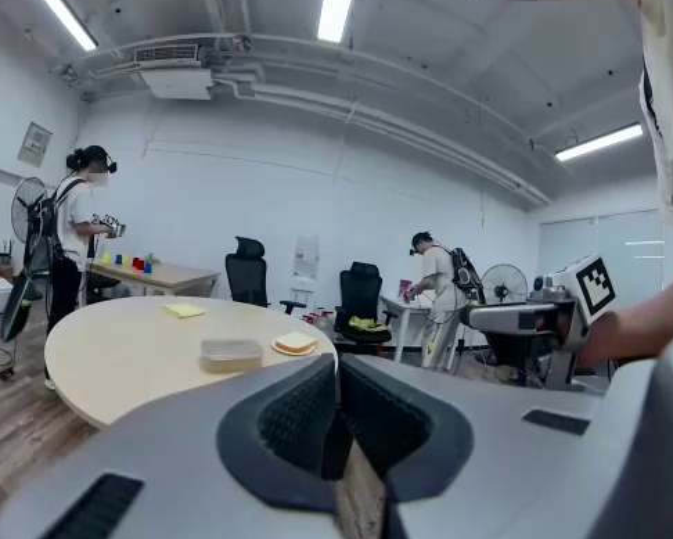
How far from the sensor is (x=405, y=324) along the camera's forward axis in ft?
6.826

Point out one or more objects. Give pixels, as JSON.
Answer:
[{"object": "table", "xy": [123, 349]}]

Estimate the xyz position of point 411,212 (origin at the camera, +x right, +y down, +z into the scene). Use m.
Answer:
(1.003, -0.744, 2.620)

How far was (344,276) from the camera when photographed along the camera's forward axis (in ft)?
7.702

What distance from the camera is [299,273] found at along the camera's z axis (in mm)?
2243

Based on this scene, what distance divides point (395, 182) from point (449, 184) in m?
0.926

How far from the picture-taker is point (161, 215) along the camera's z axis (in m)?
2.042

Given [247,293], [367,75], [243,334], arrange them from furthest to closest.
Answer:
[367,75]
[247,293]
[243,334]

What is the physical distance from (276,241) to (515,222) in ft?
13.362

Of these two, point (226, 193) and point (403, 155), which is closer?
point (226, 193)

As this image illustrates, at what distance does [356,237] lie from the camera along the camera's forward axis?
8.138ft

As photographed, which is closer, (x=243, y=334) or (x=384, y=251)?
(x=243, y=334)

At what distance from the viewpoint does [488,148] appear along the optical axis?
263.9cm

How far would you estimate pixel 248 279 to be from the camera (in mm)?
1619

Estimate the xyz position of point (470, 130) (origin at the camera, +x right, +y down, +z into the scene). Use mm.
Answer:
(2105, -2121, 2542)

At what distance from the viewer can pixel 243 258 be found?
1.577m

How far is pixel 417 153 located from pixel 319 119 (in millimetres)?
1456

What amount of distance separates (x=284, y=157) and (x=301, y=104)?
65.3 cm
